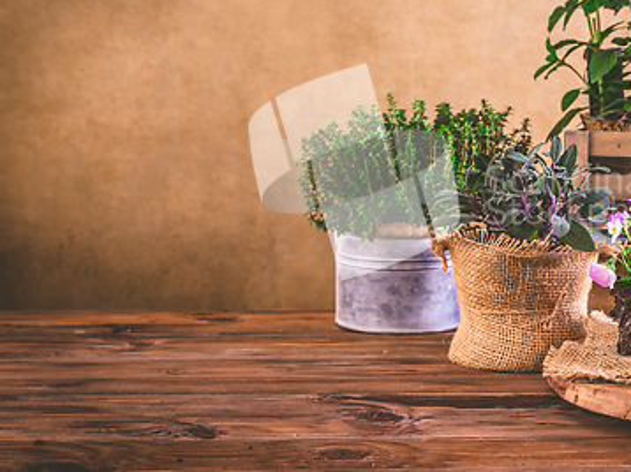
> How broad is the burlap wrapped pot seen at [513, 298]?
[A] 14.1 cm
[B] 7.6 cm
[A] 14.1 cm
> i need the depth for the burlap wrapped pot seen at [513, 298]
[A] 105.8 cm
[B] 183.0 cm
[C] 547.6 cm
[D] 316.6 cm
[A] 105.8 cm
